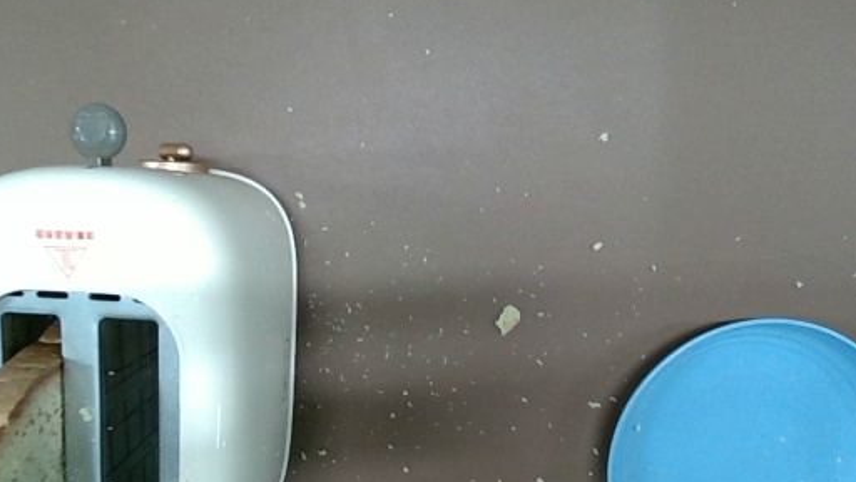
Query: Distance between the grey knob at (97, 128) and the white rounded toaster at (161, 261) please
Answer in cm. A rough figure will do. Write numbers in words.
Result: Seven centimetres
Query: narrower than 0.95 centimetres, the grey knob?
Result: No
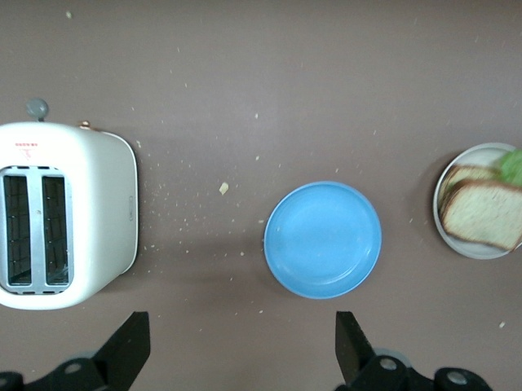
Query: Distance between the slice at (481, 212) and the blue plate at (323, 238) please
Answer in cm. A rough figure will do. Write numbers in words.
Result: Twenty-six centimetres
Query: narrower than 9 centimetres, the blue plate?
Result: No
